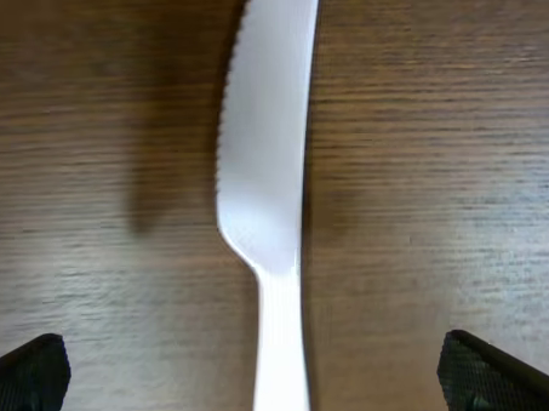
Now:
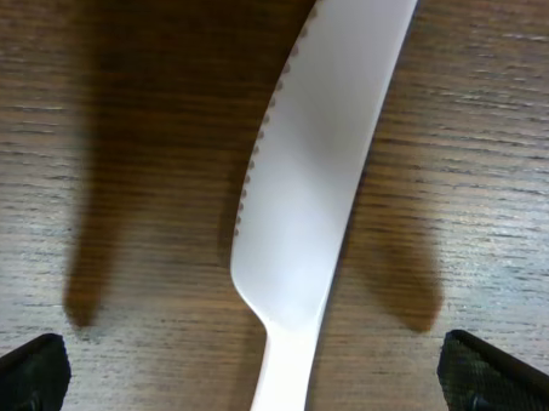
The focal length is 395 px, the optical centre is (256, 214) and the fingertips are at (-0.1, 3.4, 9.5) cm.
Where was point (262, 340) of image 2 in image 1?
[258, 289]
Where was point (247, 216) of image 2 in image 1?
[223, 175]
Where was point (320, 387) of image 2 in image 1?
[315, 331]
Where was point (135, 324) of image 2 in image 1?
[151, 284]
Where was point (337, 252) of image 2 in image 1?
[302, 202]
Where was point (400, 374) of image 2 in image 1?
[385, 310]
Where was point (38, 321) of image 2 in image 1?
[75, 290]
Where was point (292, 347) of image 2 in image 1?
[282, 295]
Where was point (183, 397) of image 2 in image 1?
[201, 350]
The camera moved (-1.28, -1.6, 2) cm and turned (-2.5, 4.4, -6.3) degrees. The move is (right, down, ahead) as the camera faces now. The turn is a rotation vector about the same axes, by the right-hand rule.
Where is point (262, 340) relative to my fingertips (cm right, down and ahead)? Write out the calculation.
In image 1: (258, 289)
Lens distortion: small
Corrected for the turn = (258, 289) rotated by (2.5, -4.4, 6.3) degrees = (220, 270)
Disparity in y = 270 - 340 = -70 px
Pixels from centre = 270 - 214 = 56 px
Depth = (focal length * move down - pixels from centre * move ahead) / disparity = (395 * (-1.6) - 56 * 2) / (-70) = (-632 - 112) / (-70) = -744 / (-70) = 10.6 cm
Right of the camera = (x - centre x) * depth / focal length = (262 - 256) * 10.6 / 395 = 0.2 cm
Down from the camera = (y - centre y) * depth / focal length = (340 - 214) * 10.6 / 395 = 3.4 cm
Offset = (right, down, depth) - fingertips = (0.2, 3.4, 10.6) - (-0.1, 3.4, 9.5) = (0.3, 0.0, 1.1) cm
Between the fingers? maybe
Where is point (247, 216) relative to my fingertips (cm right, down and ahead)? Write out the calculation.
In image 1: (223, 175)
Lens distortion: small
Corrected for the turn = (223, 175) rotated by (2.5, -4.4, 6.3) degrees = (198, 152)
Disparity in y = 152 - 216 = -64 px
Pixels from centre = 152 - 214 = -62 px
Depth = (focal length * move down - pixels from centre * move ahead) / disparity = (395 * (-1.6) - (-62) * 2) / (-64) = (-632 - (-124)) / (-64) = -508 / (-64) = 7.9 cm
Right of the camera = (x - centre x) * depth / focal length = (247 - 256) * 7.9 / 395 = -0.2 cm
Down from the camera = (y - centre y) * depth / focal length = (216 - 214) * 7.9 / 395 = 0.0 cm
Offset = (right, down, depth) - fingertips = (-0.2, 0.0, 7.9) - (-0.1, 3.4, 9.5) = (-0.1, -3.4, -1.6) cm
Between the fingers? no
